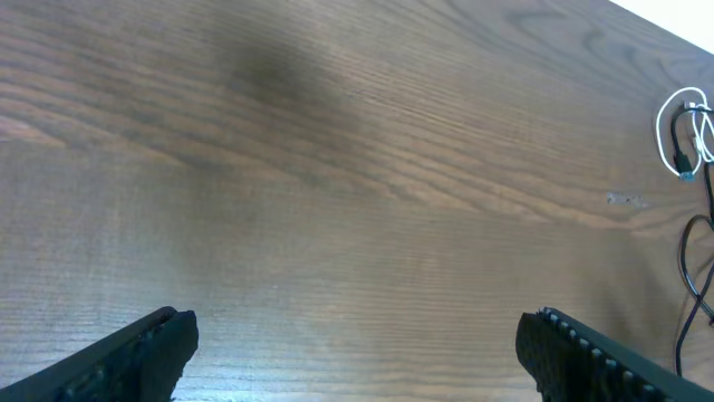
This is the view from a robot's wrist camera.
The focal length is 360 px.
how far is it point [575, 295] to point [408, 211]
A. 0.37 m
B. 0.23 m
B.
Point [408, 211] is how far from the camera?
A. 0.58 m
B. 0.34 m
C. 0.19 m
B.
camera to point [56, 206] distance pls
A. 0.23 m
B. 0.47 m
A.
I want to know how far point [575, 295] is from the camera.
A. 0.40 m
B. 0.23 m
A.
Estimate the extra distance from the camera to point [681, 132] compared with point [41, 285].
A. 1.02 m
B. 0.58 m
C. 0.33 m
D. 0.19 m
C.
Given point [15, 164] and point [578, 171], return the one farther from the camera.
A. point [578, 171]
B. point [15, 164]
A.
